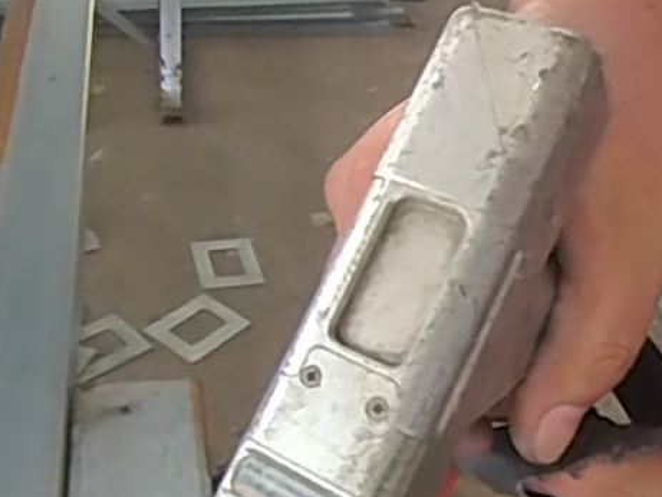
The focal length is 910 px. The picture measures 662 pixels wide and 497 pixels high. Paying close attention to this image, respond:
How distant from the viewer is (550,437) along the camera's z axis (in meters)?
0.236

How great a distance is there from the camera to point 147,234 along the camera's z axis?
170.8cm

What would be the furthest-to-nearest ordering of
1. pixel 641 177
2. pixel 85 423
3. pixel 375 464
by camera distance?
1. pixel 85 423
2. pixel 641 177
3. pixel 375 464

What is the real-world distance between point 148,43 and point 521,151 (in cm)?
230.6

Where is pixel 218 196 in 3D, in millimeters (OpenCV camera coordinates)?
(-227, -106, 1834)

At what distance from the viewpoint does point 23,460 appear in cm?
30.2

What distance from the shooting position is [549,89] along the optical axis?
184 millimetres

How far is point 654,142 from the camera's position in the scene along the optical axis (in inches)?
8.97

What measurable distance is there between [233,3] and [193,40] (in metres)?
0.248

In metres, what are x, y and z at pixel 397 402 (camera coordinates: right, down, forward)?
(0.012, 0.029, 0.175)

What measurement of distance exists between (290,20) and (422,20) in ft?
1.192

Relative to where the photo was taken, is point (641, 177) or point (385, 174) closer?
point (385, 174)

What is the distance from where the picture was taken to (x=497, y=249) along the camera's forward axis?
18.0 centimetres

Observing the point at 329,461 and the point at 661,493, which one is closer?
the point at 329,461

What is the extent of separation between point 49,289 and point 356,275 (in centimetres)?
23.2

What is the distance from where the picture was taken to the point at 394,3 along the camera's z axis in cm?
247.3

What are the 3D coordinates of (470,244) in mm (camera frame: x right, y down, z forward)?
(27, -1, 180)

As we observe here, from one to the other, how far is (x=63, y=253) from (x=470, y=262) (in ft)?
0.886

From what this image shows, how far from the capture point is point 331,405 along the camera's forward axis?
0.585 feet

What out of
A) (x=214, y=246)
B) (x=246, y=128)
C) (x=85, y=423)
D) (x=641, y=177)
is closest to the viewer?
(x=641, y=177)

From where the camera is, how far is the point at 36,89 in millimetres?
523

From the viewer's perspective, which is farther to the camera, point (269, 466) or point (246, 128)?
point (246, 128)

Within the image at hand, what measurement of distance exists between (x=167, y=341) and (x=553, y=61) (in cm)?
135.2
